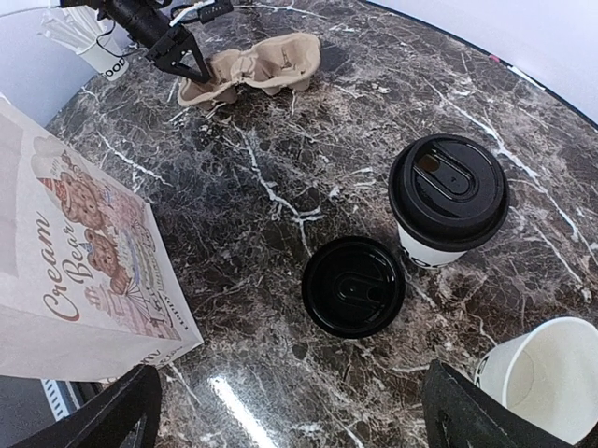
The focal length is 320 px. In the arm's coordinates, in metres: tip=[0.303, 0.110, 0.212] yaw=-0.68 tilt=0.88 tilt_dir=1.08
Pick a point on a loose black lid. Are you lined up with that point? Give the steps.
Loose black lid: at (352, 286)
Going straight down, the gripper lands at: (342, 367)
Gap right in the picture ≈ 0.013 m
Gap up in the picture ≈ 0.073 m
Picture right, in the arm's axes = (cos(yaw), sin(yaw)) = (cos(-0.68), sin(-0.68)) = (0.778, -0.629)
Picture up, in the arm's axes = (-sin(yaw), cos(yaw)) = (0.629, 0.778)
Move = gap right * picture right + gap up * picture up = 0.013 * (0.778, -0.629) + 0.073 * (0.629, 0.778) = (0.056, 0.049) m
Goal = tip + move = (0.303, 0.110) + (0.056, 0.049) = (0.359, 0.159) m
Length of the move = sqrt(0.056^2 + 0.049^2) = 0.074 m
Lined up (within 0.02 m)? 0.074 >= 0.02, so no
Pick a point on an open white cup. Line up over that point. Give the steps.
Open white cup: at (551, 373)
Going straight down, the gripper lands at: (342, 367)
Gap right in the picture ≈ 0.194 m
Gap up in the picture ≈ -0.033 m
Picture right, in the arm's axes = (cos(yaw), sin(yaw)) = (cos(-0.68), sin(-0.68)) = (0.778, -0.629)
Picture up, in the arm's axes = (-sin(yaw), cos(yaw)) = (0.629, 0.778)
Move = gap right * picture right + gap up * picture up = 0.194 * (0.778, -0.629) + (-0.033) * (0.629, 0.778) = (0.130, -0.148) m
Goal = tip + move = (0.303, 0.110) + (0.130, -0.148) = (0.433, -0.038) m
Length of the move = sqrt(0.130^2 + (-0.148)^2) = 0.197 m
Lined up before moving (within 0.02 m)? 0.197 >= 0.02, so no
